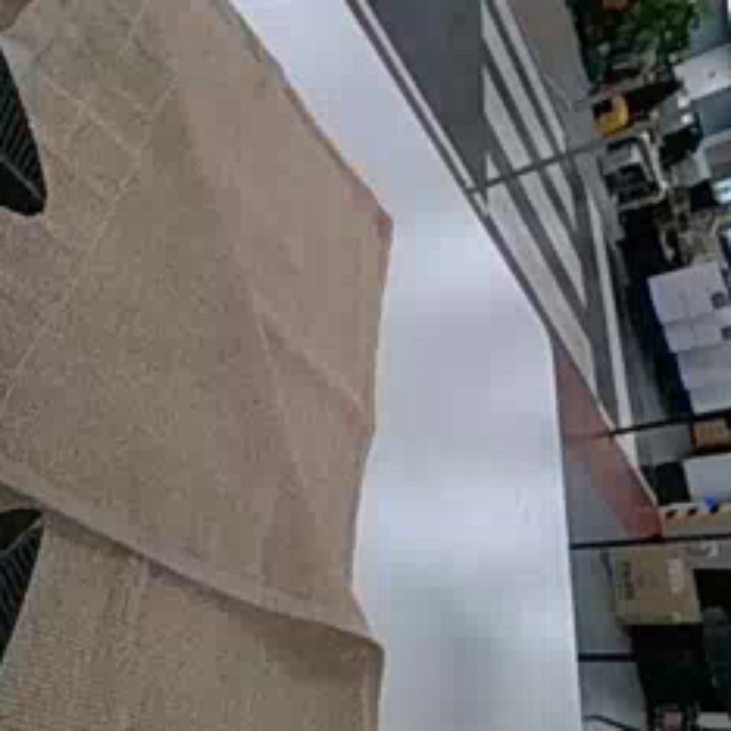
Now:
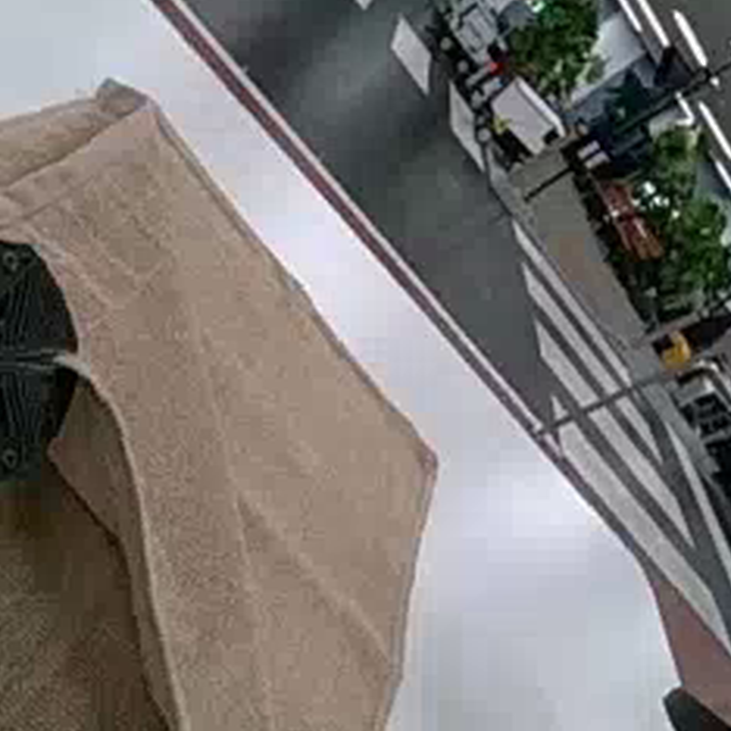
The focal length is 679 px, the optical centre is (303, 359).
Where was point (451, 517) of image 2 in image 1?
[402, 288]
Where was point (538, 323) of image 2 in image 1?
[487, 75]
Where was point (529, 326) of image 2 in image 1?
[477, 78]
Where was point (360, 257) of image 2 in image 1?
[342, 18]
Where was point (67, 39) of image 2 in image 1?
out of view
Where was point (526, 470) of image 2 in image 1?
[467, 245]
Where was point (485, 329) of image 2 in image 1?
[433, 75]
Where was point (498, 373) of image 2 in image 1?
[439, 125]
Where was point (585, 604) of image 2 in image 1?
[498, 363]
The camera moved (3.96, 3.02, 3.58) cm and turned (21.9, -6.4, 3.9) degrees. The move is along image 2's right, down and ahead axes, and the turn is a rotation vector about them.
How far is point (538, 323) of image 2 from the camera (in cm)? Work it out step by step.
Match in image 1: (487, 75)
Lens distortion: small
With the camera's turn undone = (487, 75) rotated by (-21.9, 6.4, -3.9) degrees = (542, 331)
Shift in y = 331 − 323 = 8 px, too small to triangulate
Estimated depth ≈ 498.3 cm
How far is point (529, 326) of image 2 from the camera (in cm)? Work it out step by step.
Match in image 1: (477, 78)
Lens distortion: small
With the camera's turn undone = (477, 78) rotated by (-21.9, 6.4, -3.9) degrees = (533, 335)
Shift in y = 335 − 326 = 9 px, too small to triangulate
Estimated depth ≈ 468.6 cm
